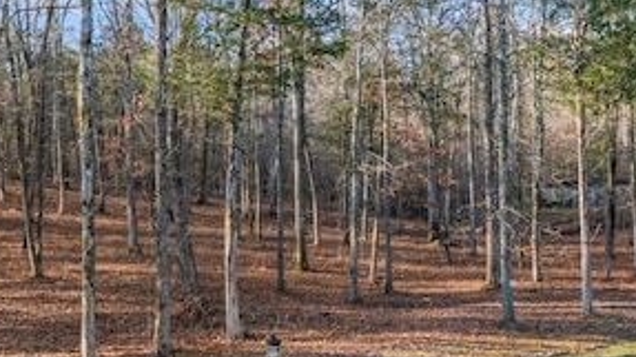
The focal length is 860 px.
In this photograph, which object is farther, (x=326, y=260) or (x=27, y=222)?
(x=326, y=260)

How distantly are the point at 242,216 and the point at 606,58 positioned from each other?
24756 millimetres

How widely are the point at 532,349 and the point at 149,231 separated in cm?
2195

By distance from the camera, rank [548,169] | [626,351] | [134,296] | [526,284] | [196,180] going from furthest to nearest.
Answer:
[196,180]
[548,169]
[526,284]
[134,296]
[626,351]

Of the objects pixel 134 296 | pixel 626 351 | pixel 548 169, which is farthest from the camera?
pixel 548 169

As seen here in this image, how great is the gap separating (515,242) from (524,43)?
402 inches

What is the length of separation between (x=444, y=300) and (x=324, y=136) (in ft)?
50.3

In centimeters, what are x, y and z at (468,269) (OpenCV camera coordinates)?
(629, 378, 3546)

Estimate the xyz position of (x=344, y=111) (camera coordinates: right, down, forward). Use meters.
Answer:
(1.04, -2.47, 32.80)

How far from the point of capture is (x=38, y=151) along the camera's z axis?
111 ft

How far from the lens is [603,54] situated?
88.1ft

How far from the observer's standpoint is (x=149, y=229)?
38153 millimetres

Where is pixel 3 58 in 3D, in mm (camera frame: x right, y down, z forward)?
(-11985, -4508, 34870)

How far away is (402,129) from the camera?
34505 mm

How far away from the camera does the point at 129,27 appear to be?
1160 inches

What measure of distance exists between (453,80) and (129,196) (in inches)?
597

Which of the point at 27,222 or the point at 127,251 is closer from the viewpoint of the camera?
the point at 27,222

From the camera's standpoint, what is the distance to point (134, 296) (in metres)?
25.6

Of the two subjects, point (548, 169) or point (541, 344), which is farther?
point (548, 169)

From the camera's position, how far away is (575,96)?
26339 millimetres

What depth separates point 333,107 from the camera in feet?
111

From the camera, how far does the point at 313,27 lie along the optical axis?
2242cm

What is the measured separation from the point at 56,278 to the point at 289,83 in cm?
1057
